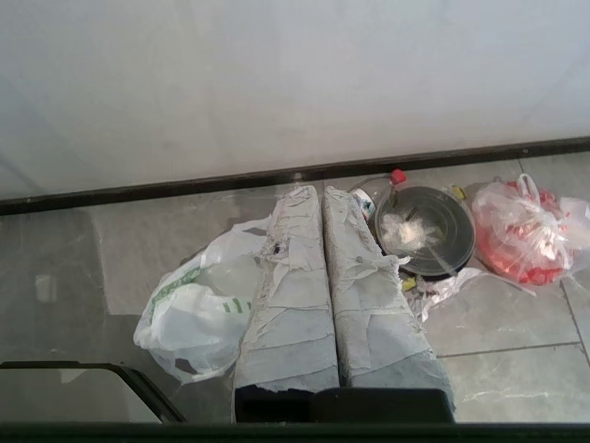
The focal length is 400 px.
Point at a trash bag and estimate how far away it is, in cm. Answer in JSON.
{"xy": [544, 240], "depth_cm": 66.5}
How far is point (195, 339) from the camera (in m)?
0.561
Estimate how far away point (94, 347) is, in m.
0.713
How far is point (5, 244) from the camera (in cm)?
78.8
